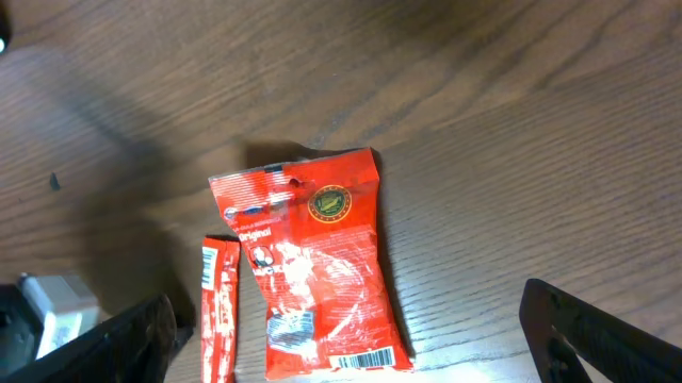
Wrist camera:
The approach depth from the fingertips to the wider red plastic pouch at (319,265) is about 11.3 cm.
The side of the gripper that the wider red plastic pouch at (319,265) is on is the left.
